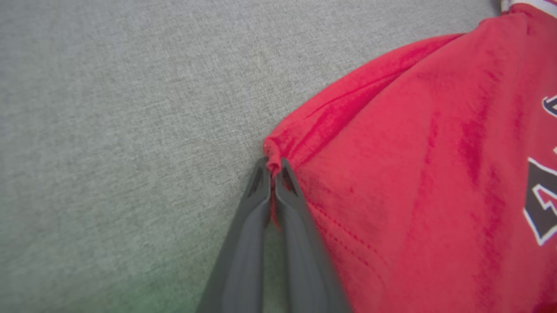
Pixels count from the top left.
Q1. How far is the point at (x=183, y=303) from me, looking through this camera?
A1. Maybe 7.9cm.

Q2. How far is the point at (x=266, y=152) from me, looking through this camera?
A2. Maybe 9.9cm.

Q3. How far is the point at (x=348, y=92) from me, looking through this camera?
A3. Maybe 11.7cm.

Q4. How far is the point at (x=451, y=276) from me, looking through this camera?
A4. Maybe 9.3cm.

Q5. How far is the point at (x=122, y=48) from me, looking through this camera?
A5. Maybe 10.7cm.

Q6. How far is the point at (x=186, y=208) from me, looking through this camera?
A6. Maybe 8.9cm.

